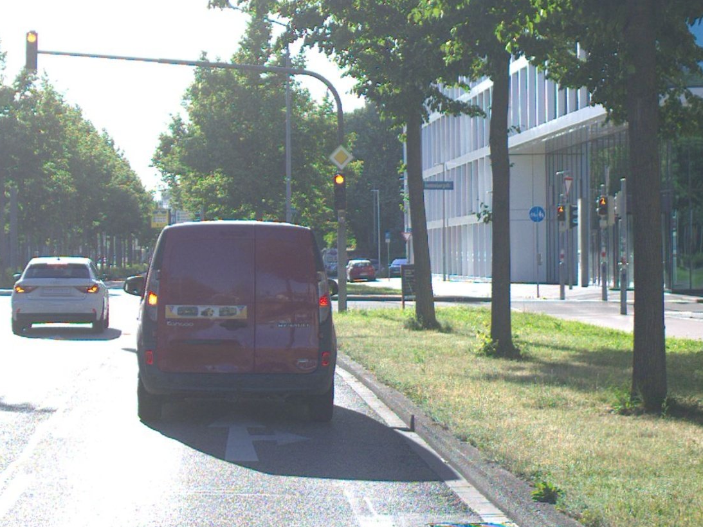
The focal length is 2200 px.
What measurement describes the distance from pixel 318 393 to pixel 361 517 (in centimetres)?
698

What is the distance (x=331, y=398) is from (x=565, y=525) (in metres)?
7.91

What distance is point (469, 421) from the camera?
17.1m

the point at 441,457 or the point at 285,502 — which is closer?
the point at 285,502

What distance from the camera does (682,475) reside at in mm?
13007

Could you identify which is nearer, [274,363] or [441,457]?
[441,457]

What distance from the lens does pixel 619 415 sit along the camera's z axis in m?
17.7

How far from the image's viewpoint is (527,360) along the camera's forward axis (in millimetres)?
25633

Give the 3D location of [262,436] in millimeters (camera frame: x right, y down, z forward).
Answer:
(-697, 1342, 17144)

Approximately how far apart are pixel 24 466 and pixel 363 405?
645 centimetres

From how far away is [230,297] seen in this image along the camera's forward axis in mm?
18798

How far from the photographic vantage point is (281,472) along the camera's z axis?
14.6m

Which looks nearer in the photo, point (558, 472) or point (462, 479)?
point (558, 472)

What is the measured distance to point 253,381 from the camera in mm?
18754

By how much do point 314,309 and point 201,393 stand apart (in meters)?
1.39

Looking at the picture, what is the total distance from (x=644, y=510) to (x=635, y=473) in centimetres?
178

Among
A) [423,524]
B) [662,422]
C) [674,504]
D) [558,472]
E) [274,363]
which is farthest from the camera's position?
[274,363]

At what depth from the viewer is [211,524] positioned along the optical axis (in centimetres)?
1172

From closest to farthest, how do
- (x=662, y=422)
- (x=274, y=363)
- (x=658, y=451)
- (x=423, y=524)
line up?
(x=423, y=524) < (x=658, y=451) < (x=662, y=422) < (x=274, y=363)

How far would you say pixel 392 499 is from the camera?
13.4 meters

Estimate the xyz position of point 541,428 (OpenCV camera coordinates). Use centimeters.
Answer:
(141, 121, 1630)

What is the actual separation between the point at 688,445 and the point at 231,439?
3.74 meters

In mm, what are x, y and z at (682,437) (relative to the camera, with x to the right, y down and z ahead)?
(2336, 1225, 15581)
